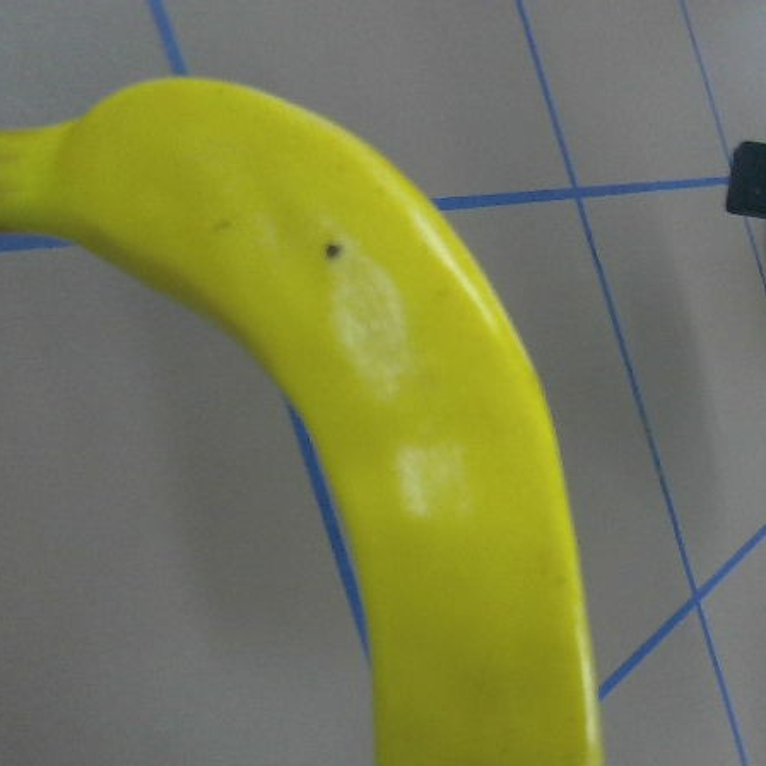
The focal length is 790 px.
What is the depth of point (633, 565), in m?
0.700
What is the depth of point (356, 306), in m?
0.109
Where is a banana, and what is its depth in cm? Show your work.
Pixel: (216, 188)
Edges: (88, 114), (602, 762)
Apparent span = sqrt((602 - 88)**2 + (762 - 114)**2) = 827 px
Physical span ~ 12.7 cm
Distance = focal length * physical span / apparent span = 790 * 12.7 / 827 = 12.1 cm
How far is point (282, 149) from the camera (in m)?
0.116
